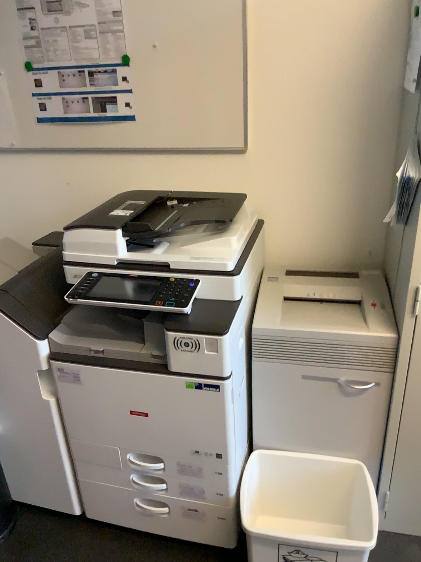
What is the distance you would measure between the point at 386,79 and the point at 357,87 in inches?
3.6

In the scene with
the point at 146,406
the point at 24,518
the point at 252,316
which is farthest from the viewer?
the point at 24,518

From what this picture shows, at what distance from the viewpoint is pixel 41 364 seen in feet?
4.90

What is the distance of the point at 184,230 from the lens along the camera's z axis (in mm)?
1592

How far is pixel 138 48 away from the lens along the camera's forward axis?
64.4 inches

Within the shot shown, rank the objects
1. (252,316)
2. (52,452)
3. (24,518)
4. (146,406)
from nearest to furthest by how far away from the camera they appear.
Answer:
1. (146,406)
2. (252,316)
3. (52,452)
4. (24,518)

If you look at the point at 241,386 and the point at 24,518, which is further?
the point at 24,518

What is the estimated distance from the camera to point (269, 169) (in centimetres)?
174

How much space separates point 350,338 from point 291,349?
187 mm

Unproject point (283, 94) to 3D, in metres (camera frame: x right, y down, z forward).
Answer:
(0.25, -0.62, 1.61)

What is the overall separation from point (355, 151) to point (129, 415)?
118 centimetres

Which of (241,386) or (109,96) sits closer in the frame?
(241,386)

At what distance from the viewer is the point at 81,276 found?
4.81 ft

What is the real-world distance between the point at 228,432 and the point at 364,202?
3.12 ft

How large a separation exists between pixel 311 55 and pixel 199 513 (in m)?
1.59

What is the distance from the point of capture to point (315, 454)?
5.35 feet

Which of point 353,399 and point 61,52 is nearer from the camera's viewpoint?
point 353,399

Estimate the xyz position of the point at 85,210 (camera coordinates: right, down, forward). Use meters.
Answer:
(-0.52, -0.27, 1.96)

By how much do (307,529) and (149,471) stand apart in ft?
1.92

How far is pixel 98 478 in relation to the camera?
5.41 ft

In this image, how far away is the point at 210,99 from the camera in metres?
1.66

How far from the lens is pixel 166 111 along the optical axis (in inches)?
67.3

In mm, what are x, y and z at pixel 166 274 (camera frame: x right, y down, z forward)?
(-128, -1, 1389)
